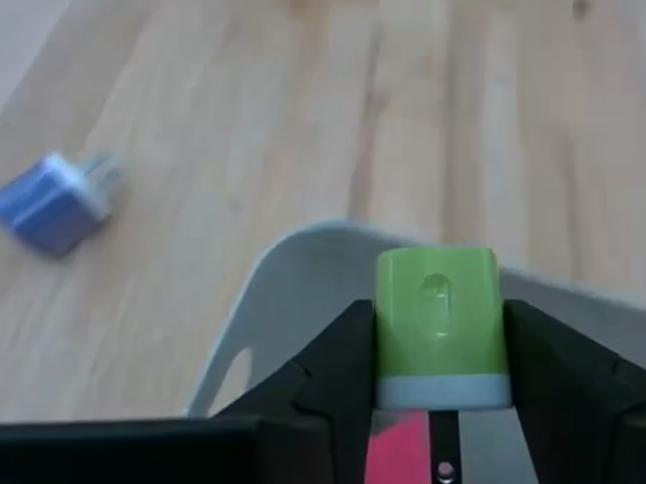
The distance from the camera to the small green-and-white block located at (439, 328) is 9.0 cm.
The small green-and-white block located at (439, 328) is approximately 2.5 cm in width.
